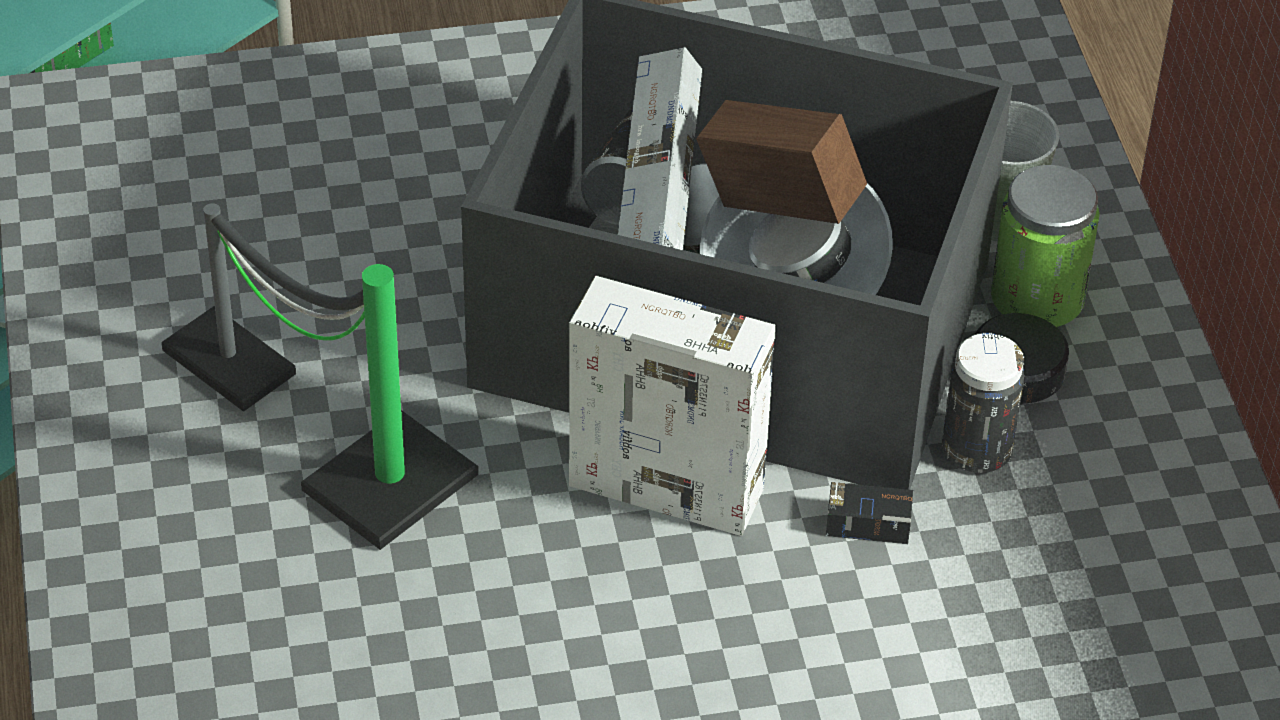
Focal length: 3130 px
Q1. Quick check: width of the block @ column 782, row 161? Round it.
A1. 0.1 meters wide.

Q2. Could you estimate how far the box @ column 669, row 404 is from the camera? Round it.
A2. It's about 2.6 meters away.

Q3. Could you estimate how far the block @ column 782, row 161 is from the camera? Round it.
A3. Around 2.6 meters.

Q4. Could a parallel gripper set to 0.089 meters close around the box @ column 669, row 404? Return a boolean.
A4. false

